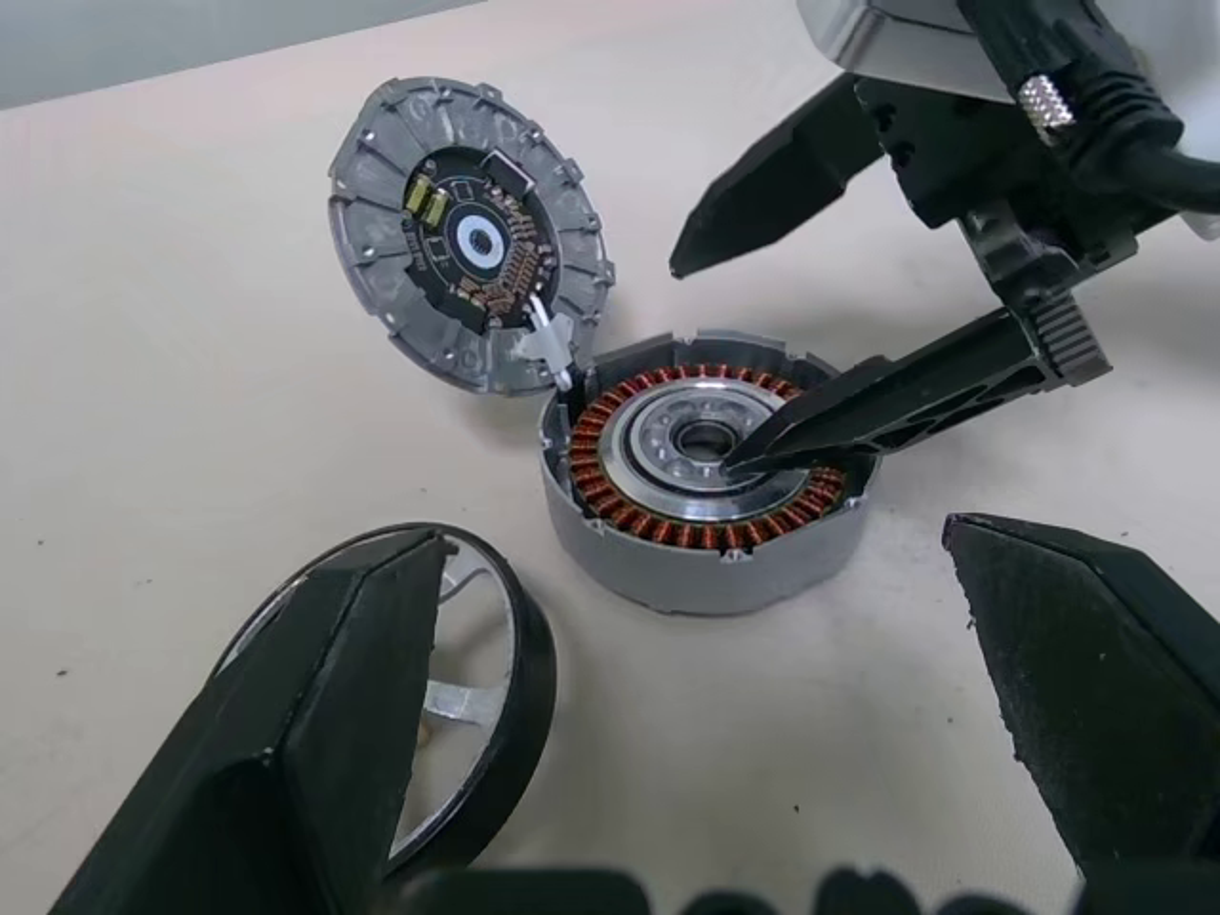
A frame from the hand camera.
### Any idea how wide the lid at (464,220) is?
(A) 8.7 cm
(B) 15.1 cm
A

